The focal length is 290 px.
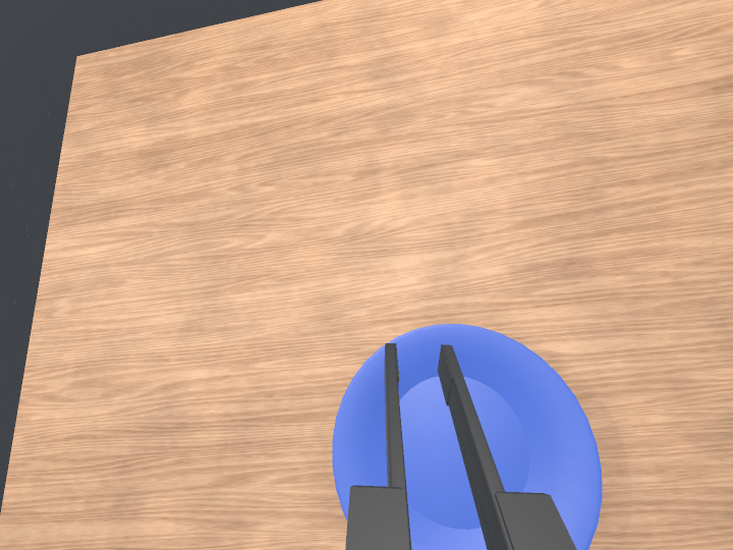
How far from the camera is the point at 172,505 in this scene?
26.3 centimetres

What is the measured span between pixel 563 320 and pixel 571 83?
0.249m

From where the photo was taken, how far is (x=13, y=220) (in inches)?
61.22

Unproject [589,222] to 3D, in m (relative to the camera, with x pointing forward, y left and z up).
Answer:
(0.272, -0.207, 0.049)

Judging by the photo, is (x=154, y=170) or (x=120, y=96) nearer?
(x=154, y=170)

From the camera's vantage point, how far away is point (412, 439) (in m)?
0.247

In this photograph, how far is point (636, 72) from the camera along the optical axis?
0.984ft

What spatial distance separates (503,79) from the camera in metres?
0.318

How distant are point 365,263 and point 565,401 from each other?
0.200m

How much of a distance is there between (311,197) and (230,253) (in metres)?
0.104

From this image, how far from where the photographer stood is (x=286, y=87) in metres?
0.353

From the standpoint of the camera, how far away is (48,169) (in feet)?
5.265

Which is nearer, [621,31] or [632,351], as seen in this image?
[632,351]

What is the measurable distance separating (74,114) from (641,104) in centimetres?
66.6

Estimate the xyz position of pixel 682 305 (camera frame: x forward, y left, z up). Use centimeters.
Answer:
(24.8, -26.6, -2.5)

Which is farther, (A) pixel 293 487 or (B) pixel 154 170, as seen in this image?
(B) pixel 154 170

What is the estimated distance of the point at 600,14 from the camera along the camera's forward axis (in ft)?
1.053
